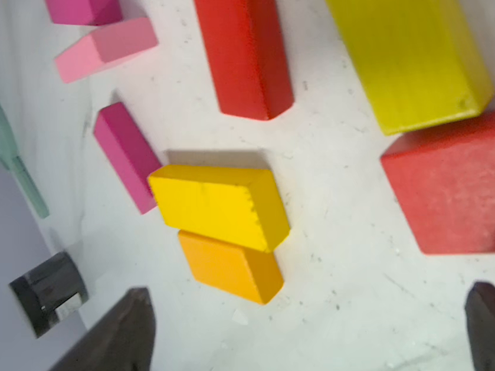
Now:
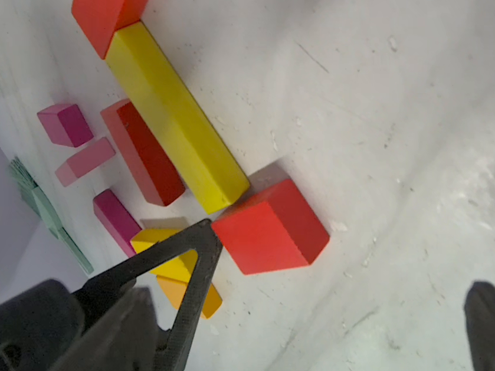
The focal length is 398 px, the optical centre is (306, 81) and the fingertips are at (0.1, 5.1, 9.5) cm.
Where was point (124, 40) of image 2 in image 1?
out of view
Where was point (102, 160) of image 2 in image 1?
[131, 53]
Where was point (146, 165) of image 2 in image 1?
[252, 46]
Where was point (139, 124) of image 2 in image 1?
out of view
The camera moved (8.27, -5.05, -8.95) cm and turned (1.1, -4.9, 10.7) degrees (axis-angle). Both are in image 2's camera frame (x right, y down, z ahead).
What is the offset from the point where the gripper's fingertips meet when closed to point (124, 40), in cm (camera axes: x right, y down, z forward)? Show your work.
In image 1: out of view, so can't triangulate
Depth ≈ 18.0 cm
Right of the camera ≈ -8.3 cm
Down from the camera ≈ -1.7 cm
Offset = (right, down, depth) - fingertips = (-8.3, -1.7, 18.0) - (0.1, 5.1, 9.5) = (-8.4, -6.8, 8.5) cm
Between the fingers? no
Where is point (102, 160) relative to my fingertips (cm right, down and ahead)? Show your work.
In image 1: (131, 53)
Lens distortion: small, but non-square pixels can throw off triangulation
Depth ≈ 28.9 cm
Right of the camera ≈ -14.8 cm
Down from the camera ≈ 5.4 cm
Offset = (right, down, depth) - fingertips = (-14.8, 5.4, 28.9) - (0.1, 5.1, 9.5) = (-14.9, 0.3, 19.4) cm
Between the fingers? no
